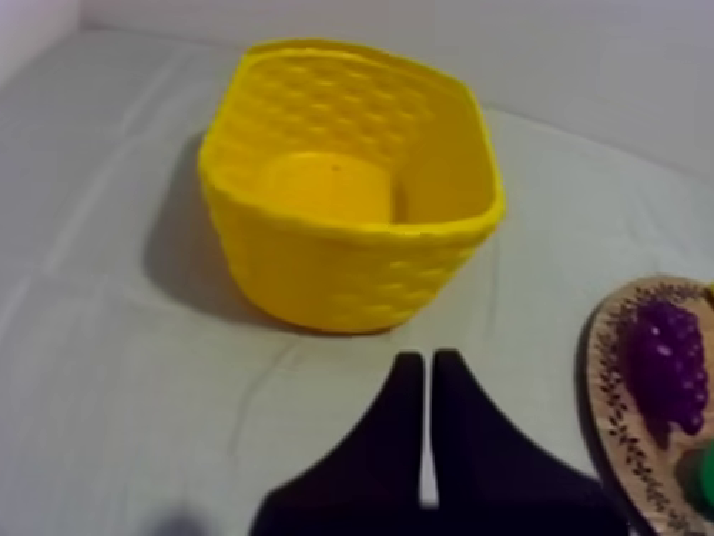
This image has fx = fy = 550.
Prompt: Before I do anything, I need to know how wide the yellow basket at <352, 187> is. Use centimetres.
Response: 18.4 centimetres

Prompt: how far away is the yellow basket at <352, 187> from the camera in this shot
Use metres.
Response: 0.487 metres

